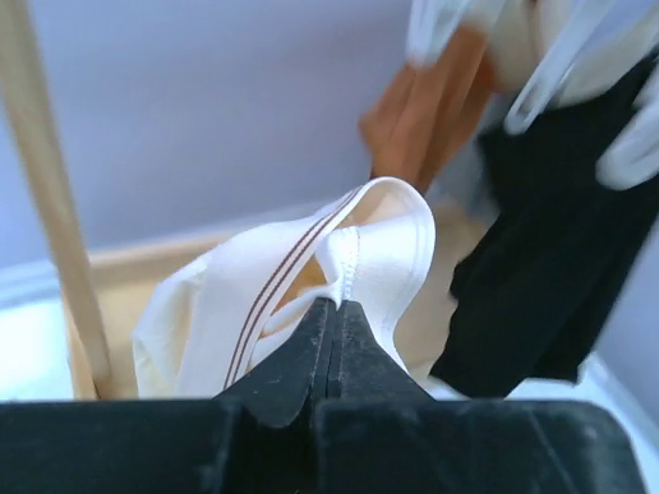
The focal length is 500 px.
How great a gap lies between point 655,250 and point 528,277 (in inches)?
15.89

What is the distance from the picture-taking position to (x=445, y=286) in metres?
0.688

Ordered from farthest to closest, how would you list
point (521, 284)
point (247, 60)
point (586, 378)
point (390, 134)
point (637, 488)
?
point (586, 378) > point (247, 60) > point (390, 134) > point (521, 284) > point (637, 488)

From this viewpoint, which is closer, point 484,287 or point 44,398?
point 484,287

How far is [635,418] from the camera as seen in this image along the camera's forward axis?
0.647m

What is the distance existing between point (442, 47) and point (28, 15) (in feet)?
0.537

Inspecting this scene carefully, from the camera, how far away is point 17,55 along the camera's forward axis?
0.196 m

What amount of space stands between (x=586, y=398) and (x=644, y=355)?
99mm

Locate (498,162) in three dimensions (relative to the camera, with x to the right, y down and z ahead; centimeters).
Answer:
(13.0, -6.5, 37.8)

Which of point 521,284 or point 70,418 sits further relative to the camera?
point 521,284

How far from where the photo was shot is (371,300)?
0.524 ft

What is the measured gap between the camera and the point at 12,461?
33 mm

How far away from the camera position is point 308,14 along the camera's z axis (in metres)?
0.466

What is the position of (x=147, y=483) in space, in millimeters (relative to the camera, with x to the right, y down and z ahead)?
(-11, 15, 31)

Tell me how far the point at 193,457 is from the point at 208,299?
148 mm

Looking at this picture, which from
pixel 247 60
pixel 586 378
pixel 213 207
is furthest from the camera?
pixel 586 378

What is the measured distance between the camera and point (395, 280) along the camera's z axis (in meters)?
0.167

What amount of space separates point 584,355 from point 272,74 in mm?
377

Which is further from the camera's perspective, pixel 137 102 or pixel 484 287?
pixel 137 102

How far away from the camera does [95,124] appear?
0.454 m

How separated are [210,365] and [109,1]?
1.094ft

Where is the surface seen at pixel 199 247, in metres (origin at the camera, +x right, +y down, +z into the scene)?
(-0.149, 0.000, 0.586)

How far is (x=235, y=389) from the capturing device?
83 mm
